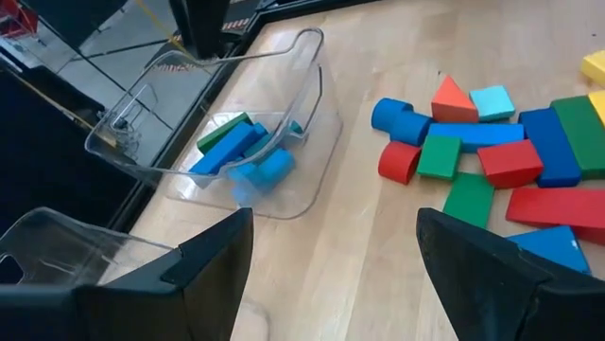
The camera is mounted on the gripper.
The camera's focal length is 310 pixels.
How much farther than the point at (485, 253) is the point at (492, 145) from the camera?
A: 18.2 centimetres
B: 12.4 centimetres
Answer:
A: 18.2 centimetres
How much farther than the point at (458, 239) is the point at (281, 256) from the camera?
A: 19.9 centimetres
B: 13.2 centimetres
Answer:
A: 19.9 centimetres
How much farther than the point at (575, 274) is the point at (423, 248) from the camera?
A: 2.3 centimetres
B: 3.8 centimetres
Answer:
B: 3.8 centimetres
